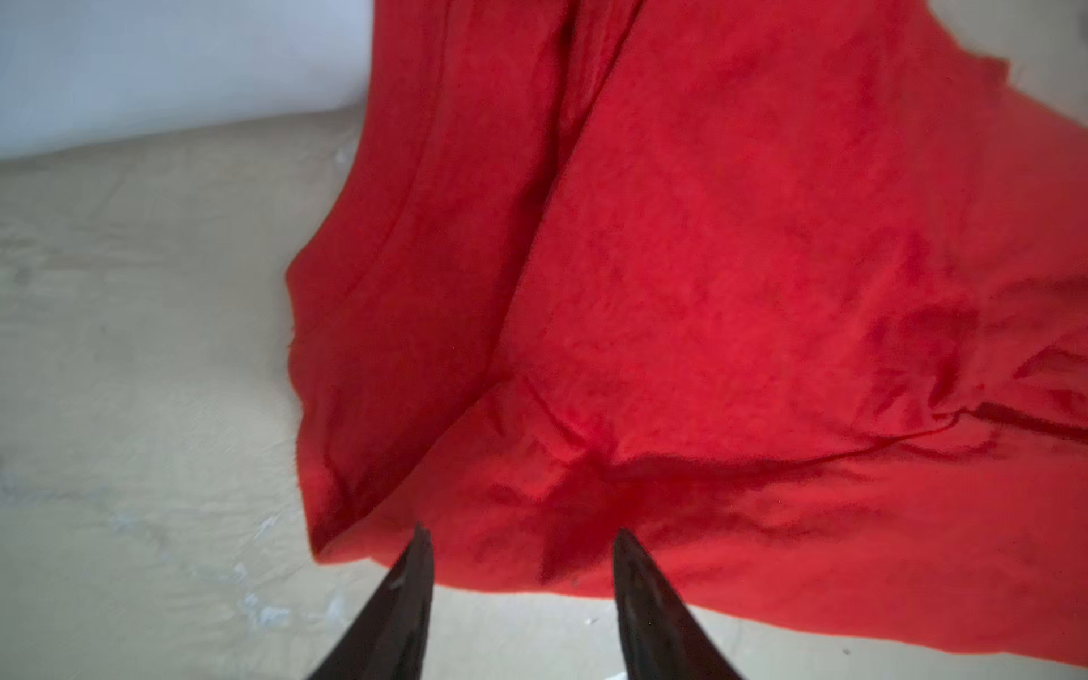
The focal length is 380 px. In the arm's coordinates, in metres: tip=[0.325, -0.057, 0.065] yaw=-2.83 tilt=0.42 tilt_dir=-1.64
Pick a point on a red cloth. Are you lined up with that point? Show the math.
Red cloth: at (689, 275)
Going straight down, the gripper lands at: (500, 474)
Gap right in the image ≈ 0.070 m
Gap up in the image ≈ 0.066 m
Image right, in the arm's axes = (cos(yaw), sin(yaw)) = (cos(-2.83), sin(-2.83)) = (-0.952, -0.307)
Image up, in the arm's axes = (-sin(yaw), cos(yaw)) = (0.307, -0.952)
Move = gap right · image right + gap up · image up = 0.070 · (-0.952, -0.307) + 0.066 · (0.307, -0.952) = (-0.046, -0.084) m
New position = tip + move = (0.325, -0.057) + (-0.046, -0.084) = (0.279, -0.141) m
Length of the move = √((-0.046)² + (-0.084)²) = 0.096 m
Lined up (within 0.02 m)? 0.096 ≥ 0.02, so no
